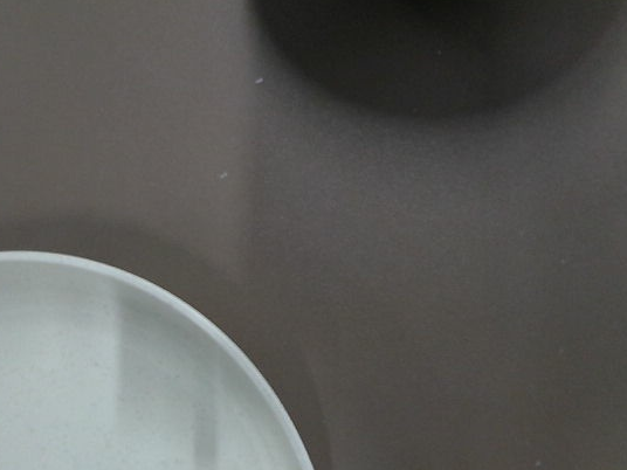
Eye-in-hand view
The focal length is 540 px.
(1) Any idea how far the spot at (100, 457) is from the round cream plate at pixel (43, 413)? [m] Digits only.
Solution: 0.025
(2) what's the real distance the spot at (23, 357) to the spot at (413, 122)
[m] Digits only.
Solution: 0.159
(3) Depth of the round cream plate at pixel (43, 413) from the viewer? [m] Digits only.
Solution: 0.186
